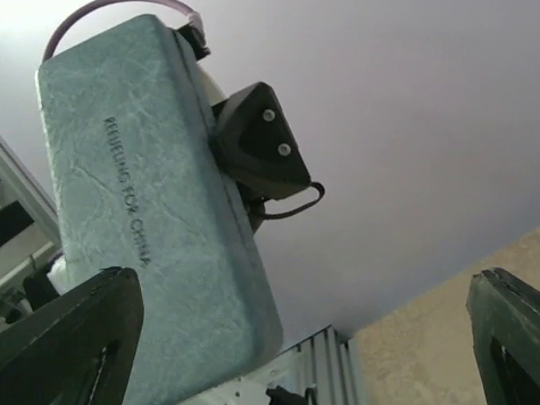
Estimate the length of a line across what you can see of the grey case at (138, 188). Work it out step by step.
Actual size ≈ 15.0 cm
Opposite edges: (89, 40), (205, 390)
Size in the image = √((205 − 89)² + (390 − 40)²) = 369 px
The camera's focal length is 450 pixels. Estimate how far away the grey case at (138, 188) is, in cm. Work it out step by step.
Depth = focal length × actual size ÷ size in the image = 450 × 15.0 ÷ 369 = 18.3 cm
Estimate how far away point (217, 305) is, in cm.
15.8
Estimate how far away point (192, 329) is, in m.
0.157
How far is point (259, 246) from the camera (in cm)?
79.5
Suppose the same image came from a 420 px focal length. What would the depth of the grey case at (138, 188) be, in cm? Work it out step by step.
Depth = focal length × actual size ÷ size in the image = 420 × 15.0 ÷ 369 = 17.1 cm
